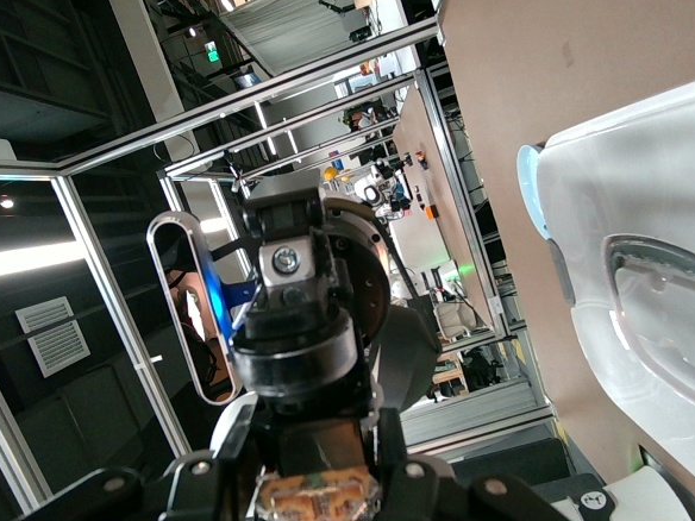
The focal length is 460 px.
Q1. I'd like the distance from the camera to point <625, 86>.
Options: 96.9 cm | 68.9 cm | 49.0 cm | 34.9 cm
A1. 49.0 cm

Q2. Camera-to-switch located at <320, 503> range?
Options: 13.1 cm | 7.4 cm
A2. 13.1 cm

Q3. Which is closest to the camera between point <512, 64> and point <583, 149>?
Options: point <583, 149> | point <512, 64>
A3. point <583, 149>

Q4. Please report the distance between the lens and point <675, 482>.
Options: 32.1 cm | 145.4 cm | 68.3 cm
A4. 68.3 cm

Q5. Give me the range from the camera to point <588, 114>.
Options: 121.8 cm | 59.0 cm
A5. 59.0 cm

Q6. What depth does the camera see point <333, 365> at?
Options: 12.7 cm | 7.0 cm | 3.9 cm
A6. 12.7 cm

